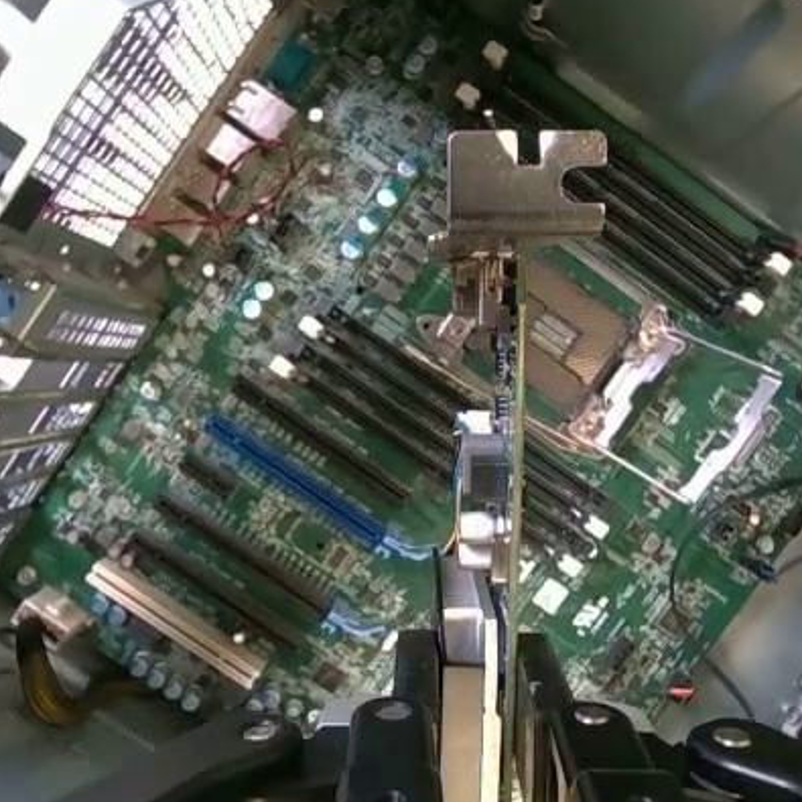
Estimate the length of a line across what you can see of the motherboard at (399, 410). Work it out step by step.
Physical size ≈ 29.7 cm
Opposite edges: (163, 242), (715, 636)
Size in the image = √((715 - 163)² + (636 - 242)²) = 678 px
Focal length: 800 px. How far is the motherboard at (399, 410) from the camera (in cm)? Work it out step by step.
Depth = focal length · physical size / size in the image = 800 · 29.7 / 678 = 35.0 cm
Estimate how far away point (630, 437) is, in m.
0.351
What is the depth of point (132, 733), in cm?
33.3
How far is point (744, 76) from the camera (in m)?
0.260
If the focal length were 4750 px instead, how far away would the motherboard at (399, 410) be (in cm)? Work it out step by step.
Depth = focal length · physical size / size in the image = 4750 · 29.7 / 678 = 208.1 cm
